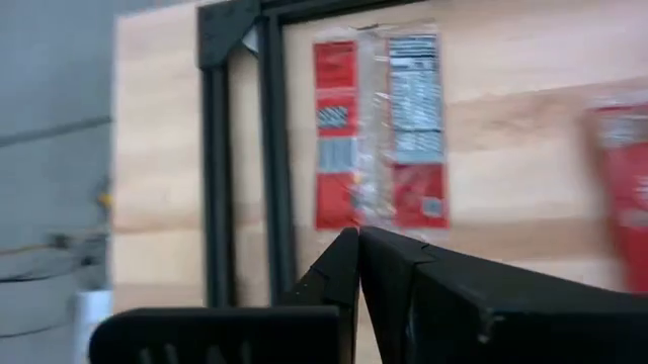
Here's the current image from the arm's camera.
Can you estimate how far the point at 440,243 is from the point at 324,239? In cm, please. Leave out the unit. 9.2
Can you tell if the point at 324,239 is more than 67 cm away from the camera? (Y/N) N
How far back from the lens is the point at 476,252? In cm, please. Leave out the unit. 25.0
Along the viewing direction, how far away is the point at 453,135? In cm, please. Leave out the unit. 27.0
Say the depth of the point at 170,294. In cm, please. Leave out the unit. 28.9
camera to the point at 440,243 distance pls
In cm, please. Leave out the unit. 25.6
